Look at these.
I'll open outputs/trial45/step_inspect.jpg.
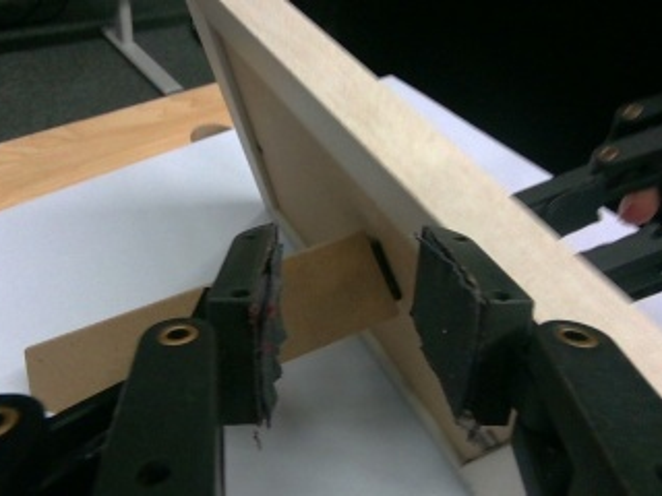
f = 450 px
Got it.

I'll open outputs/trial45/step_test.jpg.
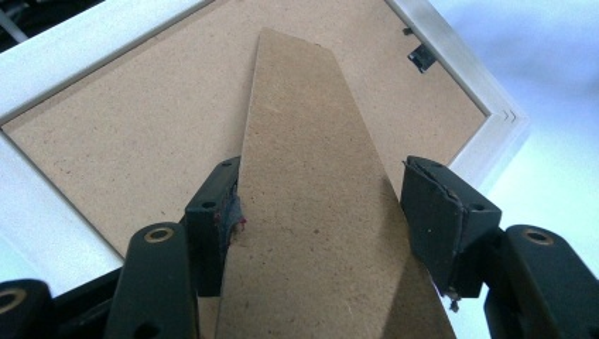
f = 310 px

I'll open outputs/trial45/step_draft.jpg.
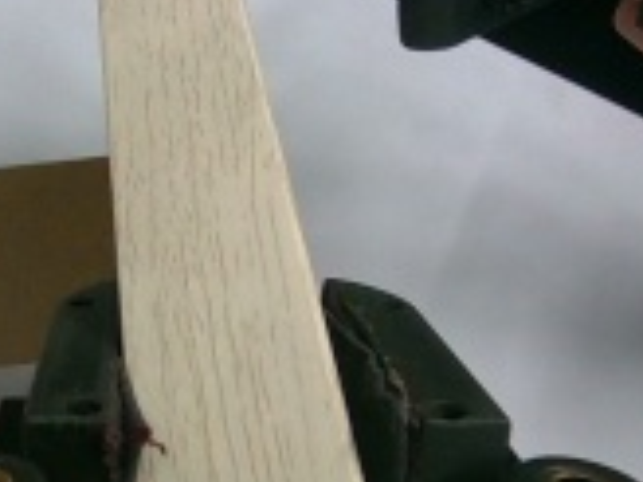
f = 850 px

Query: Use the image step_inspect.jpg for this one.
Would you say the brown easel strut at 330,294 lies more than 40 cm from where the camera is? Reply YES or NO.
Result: NO.
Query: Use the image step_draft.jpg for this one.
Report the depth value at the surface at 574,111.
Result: 52.6 cm.
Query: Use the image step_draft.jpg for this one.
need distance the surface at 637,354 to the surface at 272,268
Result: 34.6 cm.
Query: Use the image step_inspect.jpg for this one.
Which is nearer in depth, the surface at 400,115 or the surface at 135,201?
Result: The surface at 400,115.
